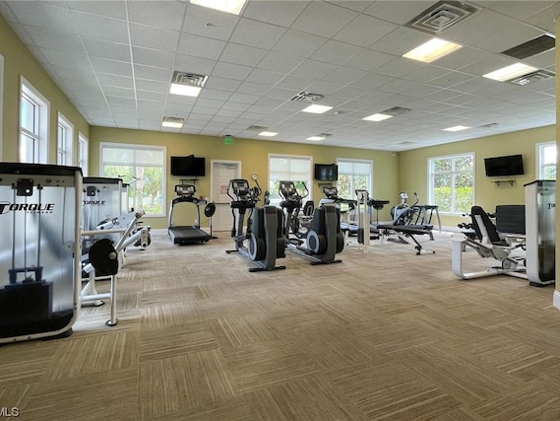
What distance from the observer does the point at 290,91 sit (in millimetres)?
5763

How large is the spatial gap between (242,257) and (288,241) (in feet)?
3.87

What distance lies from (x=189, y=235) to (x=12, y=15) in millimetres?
5012

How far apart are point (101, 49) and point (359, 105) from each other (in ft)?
16.5

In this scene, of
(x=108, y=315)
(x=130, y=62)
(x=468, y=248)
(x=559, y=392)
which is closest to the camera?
(x=559, y=392)

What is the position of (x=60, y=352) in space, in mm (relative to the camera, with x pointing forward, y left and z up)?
(2159, 1673, -1079)

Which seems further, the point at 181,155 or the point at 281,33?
the point at 181,155

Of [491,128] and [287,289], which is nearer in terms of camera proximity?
[287,289]

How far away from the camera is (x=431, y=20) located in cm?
346

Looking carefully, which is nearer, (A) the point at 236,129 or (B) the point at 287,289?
(B) the point at 287,289

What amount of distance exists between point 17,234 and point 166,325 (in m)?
1.40

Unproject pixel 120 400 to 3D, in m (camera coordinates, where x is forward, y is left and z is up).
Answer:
(1.66, 0.93, -1.10)

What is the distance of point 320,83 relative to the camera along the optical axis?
538cm

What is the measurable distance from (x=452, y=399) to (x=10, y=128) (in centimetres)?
516

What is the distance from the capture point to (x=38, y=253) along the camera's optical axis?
2.24m

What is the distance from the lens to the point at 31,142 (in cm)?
464

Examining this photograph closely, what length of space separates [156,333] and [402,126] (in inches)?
330

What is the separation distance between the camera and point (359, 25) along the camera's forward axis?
11.6 feet

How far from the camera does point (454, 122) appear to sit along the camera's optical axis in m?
8.15

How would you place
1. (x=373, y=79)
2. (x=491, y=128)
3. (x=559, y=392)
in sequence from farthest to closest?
(x=491, y=128)
(x=373, y=79)
(x=559, y=392)

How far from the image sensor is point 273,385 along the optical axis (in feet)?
6.03

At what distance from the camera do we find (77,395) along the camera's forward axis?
168cm

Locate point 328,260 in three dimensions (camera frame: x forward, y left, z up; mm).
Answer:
(5226, -847, -891)
